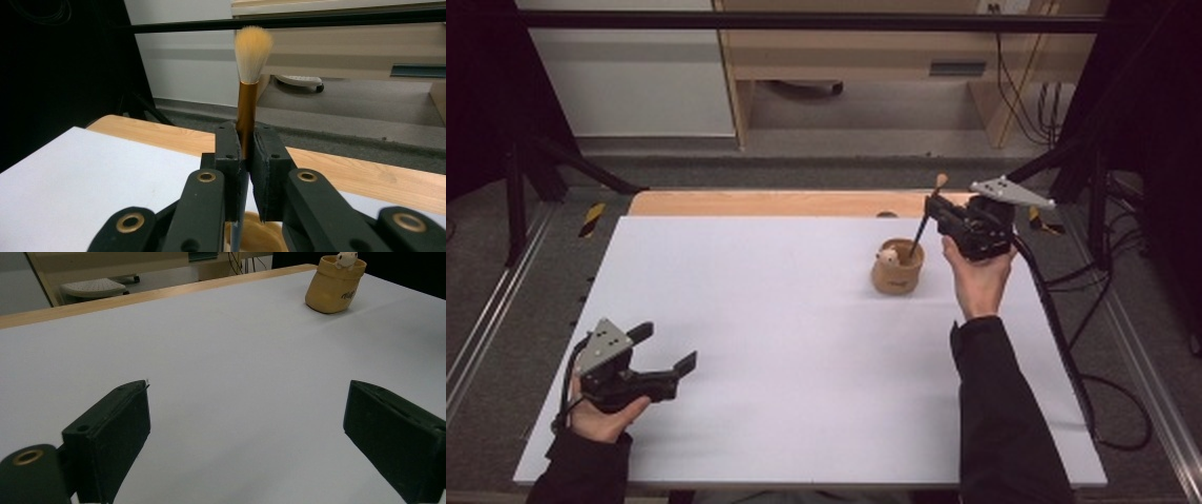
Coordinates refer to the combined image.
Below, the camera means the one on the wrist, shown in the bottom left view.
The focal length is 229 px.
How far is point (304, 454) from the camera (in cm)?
19.4
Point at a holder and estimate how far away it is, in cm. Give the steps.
Location: (336, 284)
Edge pixels: (314, 275), (355, 292)
Span in pixels = sqrt((355 - 314)**2 + (292 - 275)**2) = 44 px
Physical span ~ 7.4 cm
Depth = focal length * physical span / span in pixels = 229 * 7.4 / 44 = 38.5 cm
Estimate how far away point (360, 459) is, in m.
0.192
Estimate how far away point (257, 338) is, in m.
0.327
